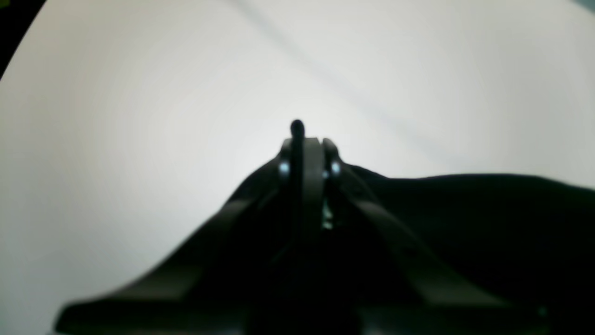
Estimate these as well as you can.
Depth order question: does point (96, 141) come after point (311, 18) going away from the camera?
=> no
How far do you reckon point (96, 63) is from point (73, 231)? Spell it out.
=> six inches
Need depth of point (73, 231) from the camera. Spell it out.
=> seven inches
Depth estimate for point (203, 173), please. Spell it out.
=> eight inches
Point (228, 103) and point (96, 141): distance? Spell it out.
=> five inches
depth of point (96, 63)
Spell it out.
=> ten inches
